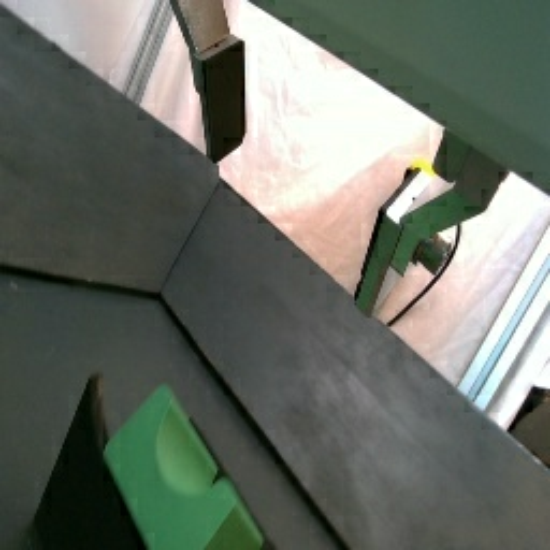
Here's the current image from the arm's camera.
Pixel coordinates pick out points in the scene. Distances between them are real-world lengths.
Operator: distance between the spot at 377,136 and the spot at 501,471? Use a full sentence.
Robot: The direct distance between the spot at 377,136 and the spot at 501,471 works out to 41.9 centimetres.
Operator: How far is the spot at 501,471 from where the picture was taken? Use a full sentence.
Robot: In camera coordinates, the spot at 501,471 has a depth of 35.4 centimetres.
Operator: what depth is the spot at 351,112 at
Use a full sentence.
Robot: Seen from the camera, the spot at 351,112 lies at a depth of 62.4 centimetres.
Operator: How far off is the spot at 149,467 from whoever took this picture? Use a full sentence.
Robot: The spot at 149,467 is at a depth of 15.2 centimetres.
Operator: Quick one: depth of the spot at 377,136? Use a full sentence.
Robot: In camera coordinates, the spot at 377,136 has a depth of 59.0 centimetres.
